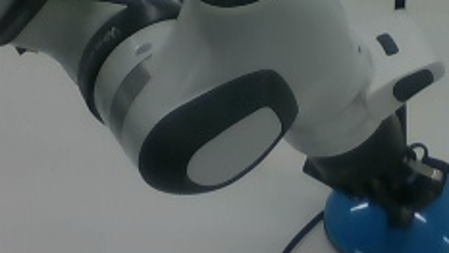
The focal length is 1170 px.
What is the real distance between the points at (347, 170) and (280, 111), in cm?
13.3
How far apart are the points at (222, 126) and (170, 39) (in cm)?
6.6
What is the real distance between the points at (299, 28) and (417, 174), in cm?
22.4
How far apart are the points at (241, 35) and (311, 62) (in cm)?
5.8
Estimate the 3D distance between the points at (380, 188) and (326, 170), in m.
0.059
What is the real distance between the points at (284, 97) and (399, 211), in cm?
25.6
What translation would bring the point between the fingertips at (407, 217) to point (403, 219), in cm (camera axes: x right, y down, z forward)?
-0.5, -0.2, -2.3
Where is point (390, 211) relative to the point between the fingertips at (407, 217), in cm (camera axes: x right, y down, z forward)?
-1.7, -0.9, -2.6
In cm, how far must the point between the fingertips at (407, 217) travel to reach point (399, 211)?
3.4
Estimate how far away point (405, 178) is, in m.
0.914
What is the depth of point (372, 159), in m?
0.874
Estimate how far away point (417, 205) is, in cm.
94.9
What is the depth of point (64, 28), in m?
0.796
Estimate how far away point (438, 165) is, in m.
0.921
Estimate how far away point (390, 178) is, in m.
0.923
